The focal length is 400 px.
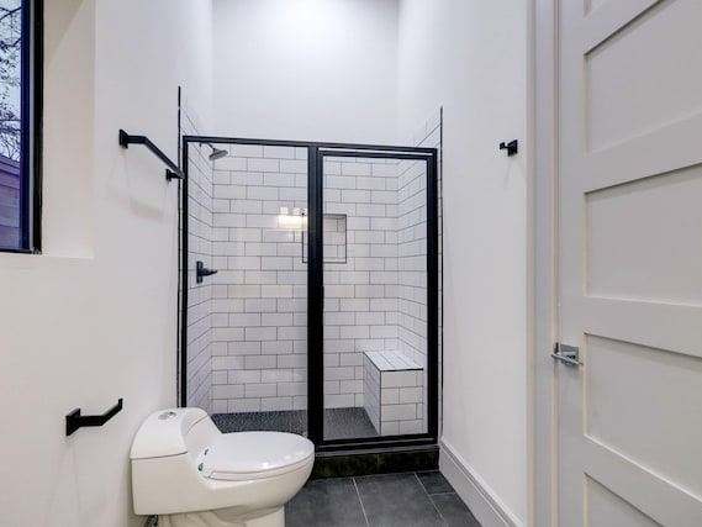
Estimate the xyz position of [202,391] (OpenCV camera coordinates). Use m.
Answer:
(-0.95, 0.82, 2.60)

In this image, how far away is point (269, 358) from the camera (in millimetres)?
2705

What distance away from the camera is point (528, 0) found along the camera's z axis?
4.59ft

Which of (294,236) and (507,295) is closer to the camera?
(507,295)

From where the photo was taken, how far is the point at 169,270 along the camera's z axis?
207cm

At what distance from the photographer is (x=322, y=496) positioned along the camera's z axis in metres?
2.15

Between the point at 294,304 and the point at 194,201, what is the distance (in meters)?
0.89

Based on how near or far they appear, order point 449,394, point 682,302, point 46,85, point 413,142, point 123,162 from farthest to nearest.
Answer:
point 413,142, point 449,394, point 123,162, point 46,85, point 682,302

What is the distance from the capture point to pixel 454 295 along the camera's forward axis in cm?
230

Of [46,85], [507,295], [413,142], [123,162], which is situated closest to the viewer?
[46,85]

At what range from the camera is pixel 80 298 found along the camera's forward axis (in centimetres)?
112

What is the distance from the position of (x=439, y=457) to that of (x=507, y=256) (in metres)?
1.39

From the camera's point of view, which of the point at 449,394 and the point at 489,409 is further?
the point at 449,394

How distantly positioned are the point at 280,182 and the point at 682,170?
7.23 feet

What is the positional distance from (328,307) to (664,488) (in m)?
1.94

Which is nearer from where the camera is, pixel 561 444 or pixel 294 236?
pixel 561 444

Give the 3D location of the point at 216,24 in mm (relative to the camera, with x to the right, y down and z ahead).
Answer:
(-1085, -1933, 3278)

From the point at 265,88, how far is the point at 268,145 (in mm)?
1191

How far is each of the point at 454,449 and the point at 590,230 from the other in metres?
1.60

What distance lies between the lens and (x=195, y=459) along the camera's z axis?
1.64 metres

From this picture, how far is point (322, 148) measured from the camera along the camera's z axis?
2.51 metres

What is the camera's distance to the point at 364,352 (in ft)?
9.09

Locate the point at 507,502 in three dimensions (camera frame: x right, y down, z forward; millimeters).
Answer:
(658, 1005, 1691)
